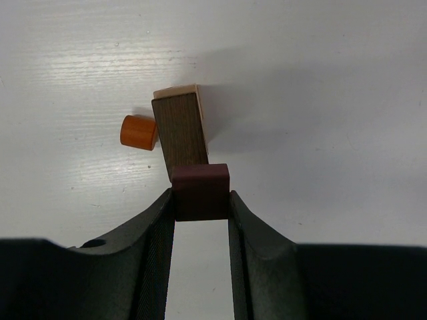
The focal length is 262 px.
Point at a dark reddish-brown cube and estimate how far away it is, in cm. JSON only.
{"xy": [200, 192], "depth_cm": 13.3}
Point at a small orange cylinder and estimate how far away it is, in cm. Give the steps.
Location: (139, 133)
Edges: (136, 147), (142, 116)
Size in pixels = sqrt((142 - 136)**2 + (147 - 116)**2) = 32 px
Actual size ~ 3.0 cm
Depth = focal length * actual size / size in pixels = 262 * 3.0 / 32 = 24.6 cm
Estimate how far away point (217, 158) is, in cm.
27.7
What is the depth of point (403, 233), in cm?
31.2
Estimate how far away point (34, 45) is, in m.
0.24
